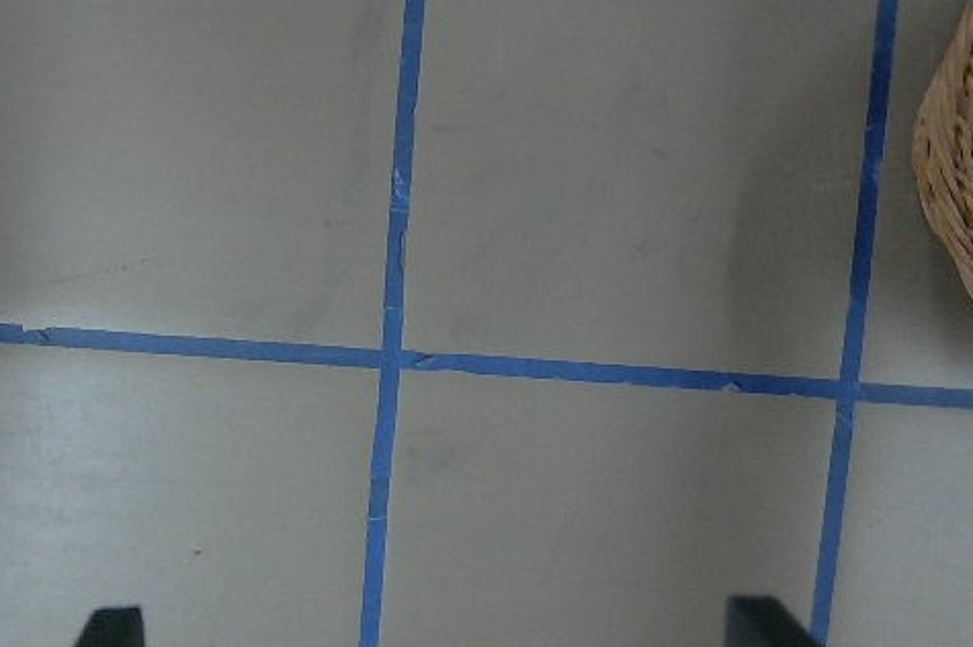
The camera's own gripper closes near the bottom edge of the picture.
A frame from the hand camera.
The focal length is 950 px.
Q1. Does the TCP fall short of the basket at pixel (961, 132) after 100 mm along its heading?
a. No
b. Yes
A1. b

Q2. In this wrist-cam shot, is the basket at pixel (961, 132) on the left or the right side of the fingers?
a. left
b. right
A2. b

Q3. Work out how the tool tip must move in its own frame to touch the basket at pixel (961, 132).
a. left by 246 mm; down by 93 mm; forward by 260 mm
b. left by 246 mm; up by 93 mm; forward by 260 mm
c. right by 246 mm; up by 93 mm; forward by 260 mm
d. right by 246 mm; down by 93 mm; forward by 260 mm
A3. c

